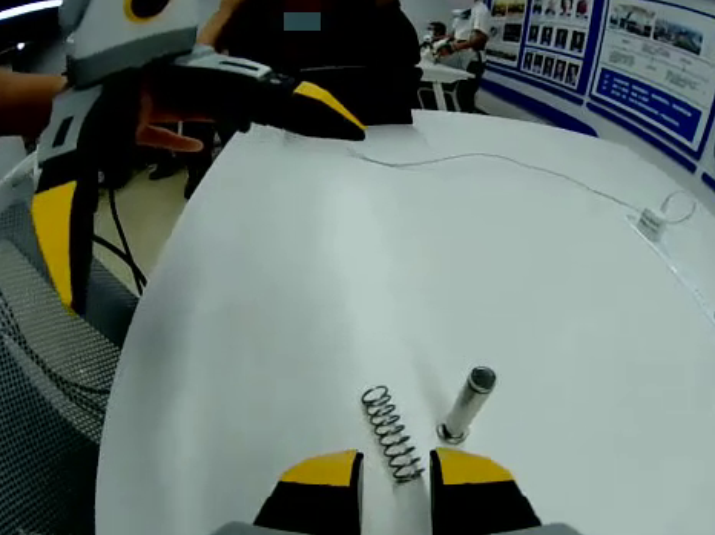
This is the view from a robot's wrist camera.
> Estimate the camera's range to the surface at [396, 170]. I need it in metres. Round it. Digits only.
0.40
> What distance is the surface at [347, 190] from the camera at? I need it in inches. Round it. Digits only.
14
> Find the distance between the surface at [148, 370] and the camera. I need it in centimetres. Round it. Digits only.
18
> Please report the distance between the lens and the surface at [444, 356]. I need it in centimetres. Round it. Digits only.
19
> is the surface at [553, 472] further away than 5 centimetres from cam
yes
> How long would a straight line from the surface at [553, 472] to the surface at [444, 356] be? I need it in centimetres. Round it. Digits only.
10
